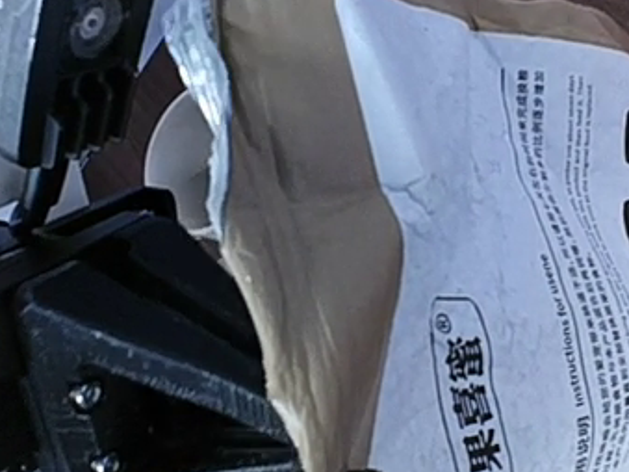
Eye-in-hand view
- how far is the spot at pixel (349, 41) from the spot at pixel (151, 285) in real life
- 7.1 cm
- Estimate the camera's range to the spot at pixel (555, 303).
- 14.0 cm
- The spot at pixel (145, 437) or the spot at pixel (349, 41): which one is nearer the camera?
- The spot at pixel (349, 41)
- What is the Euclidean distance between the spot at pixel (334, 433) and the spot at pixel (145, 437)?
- 7.5 cm
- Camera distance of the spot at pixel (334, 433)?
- 9.0 cm
